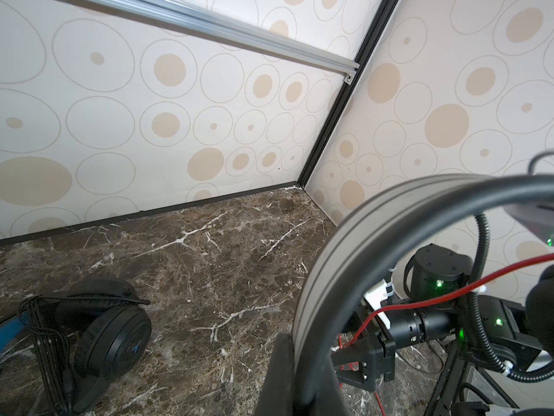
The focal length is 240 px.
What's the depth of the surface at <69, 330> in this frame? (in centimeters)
approx. 40.3cm

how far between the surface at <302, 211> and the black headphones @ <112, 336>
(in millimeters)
approx. 607mm

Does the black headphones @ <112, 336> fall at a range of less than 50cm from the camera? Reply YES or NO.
YES

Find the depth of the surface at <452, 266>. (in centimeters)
approx. 28.2cm

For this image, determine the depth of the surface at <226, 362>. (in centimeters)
approx. 46.7cm

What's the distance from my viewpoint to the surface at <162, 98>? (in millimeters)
approx. 514mm

